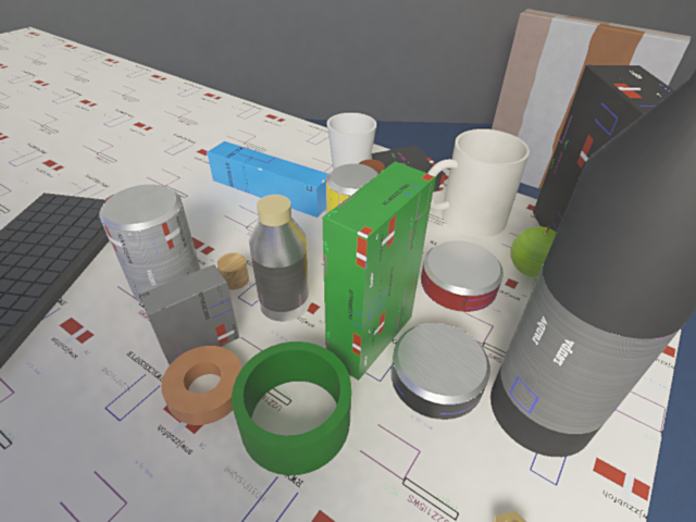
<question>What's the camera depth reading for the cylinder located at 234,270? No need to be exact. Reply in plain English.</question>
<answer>The cylinder located at 234,270 sits 48 centimeters from the camera.</answer>
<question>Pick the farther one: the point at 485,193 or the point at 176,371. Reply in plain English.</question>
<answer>Between the point at 176,371 and the point at 485,193, the one that lies farther from the camera is the point at 485,193.</answer>
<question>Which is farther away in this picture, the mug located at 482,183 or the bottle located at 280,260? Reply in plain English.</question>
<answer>Out of the mug located at 482,183 and the bottle located at 280,260, the one further from the camera is the mug.</answer>
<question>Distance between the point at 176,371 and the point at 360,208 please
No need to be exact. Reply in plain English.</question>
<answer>Taking depth into account, the point at 176,371 and the point at 360,208 are 22 centimeters apart.</answer>
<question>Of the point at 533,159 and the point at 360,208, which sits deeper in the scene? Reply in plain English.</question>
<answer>Between the point at 533,159 and the point at 360,208, the more distant from the lens is the point at 533,159.</answer>
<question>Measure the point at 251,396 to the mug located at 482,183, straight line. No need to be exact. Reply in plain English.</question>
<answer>Measured in 3D, the distance from the point at 251,396 to the mug located at 482,183 is 34 centimeters.</answer>
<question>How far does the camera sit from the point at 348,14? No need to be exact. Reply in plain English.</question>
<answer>The photo places the point at 348,14 at a depth of 251 centimeters.</answer>
